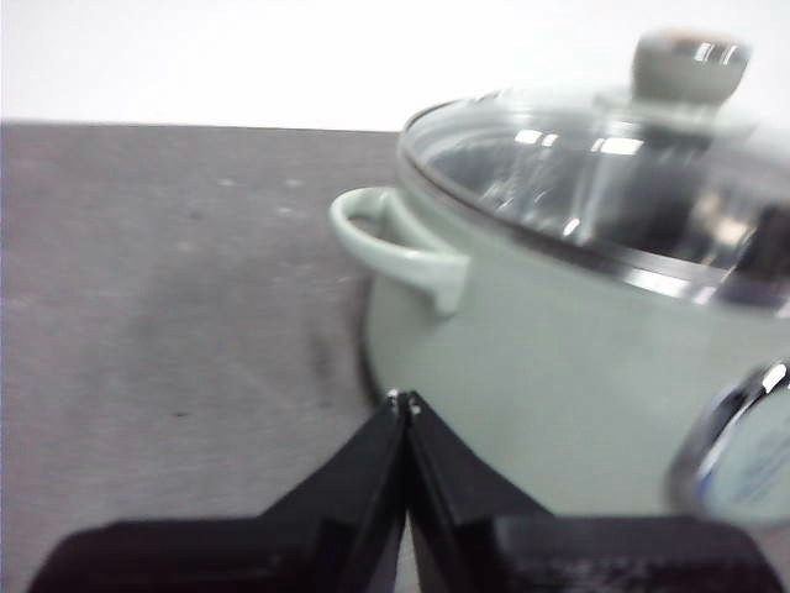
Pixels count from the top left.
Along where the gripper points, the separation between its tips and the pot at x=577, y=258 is 0.061 m.
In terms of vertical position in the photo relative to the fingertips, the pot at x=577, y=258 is further up.
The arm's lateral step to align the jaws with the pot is 0.056 m right.
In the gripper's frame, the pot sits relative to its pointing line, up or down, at 0.019 m up.
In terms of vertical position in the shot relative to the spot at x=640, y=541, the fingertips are further up.
